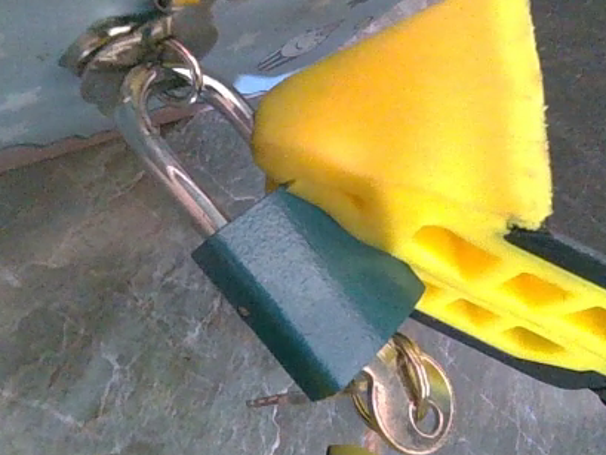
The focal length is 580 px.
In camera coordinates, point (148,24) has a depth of 70 mm.
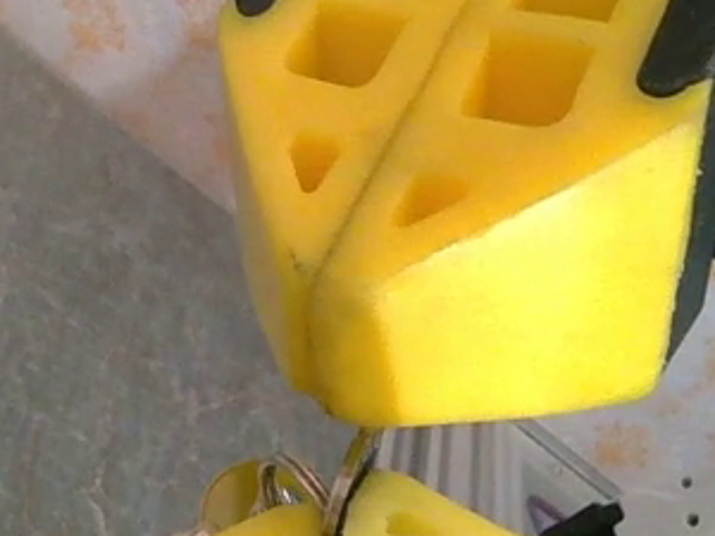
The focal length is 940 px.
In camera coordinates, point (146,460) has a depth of 503 mm.
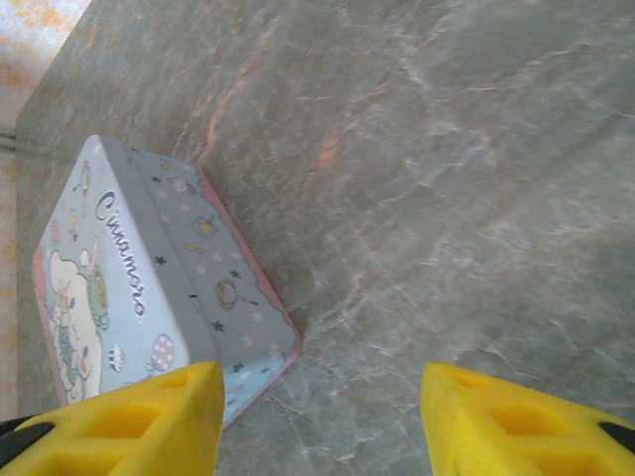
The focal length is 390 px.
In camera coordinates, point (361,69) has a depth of 209 mm.
